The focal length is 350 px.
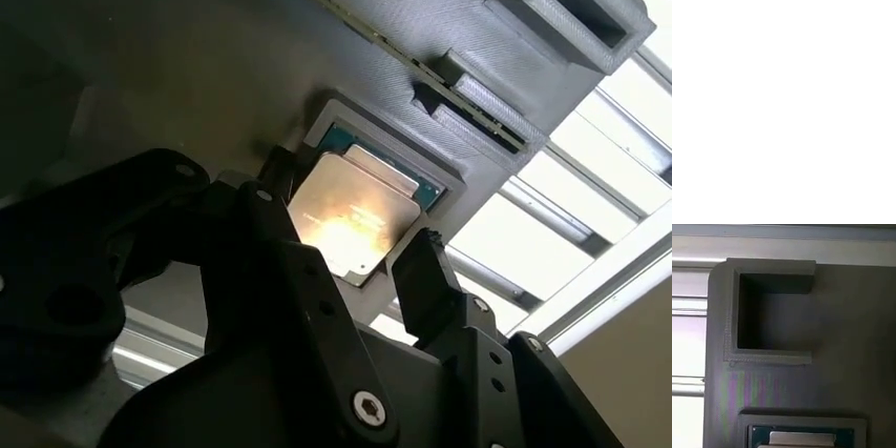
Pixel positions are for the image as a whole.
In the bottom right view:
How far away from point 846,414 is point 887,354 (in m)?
0.034

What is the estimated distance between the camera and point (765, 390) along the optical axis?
0.164 m

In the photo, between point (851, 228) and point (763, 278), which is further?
point (851, 228)

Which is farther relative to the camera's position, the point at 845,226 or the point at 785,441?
the point at 845,226

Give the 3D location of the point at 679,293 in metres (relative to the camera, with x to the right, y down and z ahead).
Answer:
(-0.052, -0.021, 0.174)

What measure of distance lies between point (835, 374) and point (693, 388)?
0.231 ft

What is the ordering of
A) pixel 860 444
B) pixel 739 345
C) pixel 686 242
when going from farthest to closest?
1. pixel 686 242
2. pixel 860 444
3. pixel 739 345

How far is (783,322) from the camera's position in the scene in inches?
6.59

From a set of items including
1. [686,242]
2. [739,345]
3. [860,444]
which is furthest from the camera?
[686,242]

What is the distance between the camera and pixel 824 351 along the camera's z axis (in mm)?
167

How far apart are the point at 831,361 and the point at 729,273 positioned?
0.215 ft

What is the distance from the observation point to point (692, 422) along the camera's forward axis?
171 millimetres

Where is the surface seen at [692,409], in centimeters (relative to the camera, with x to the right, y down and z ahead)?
(-4.6, 3.7, 17.1)

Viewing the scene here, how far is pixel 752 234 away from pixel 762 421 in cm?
9.1

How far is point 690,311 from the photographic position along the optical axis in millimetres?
175

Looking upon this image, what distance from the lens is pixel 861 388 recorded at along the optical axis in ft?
0.544

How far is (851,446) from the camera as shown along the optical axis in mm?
153

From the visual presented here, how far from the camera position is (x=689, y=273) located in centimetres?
17.5

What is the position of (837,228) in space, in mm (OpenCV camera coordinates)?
(26, -53, 178)

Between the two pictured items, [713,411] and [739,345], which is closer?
[739,345]

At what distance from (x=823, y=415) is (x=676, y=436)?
0.244 ft

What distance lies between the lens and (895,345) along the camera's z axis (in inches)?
6.60

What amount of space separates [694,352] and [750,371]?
0.031 m
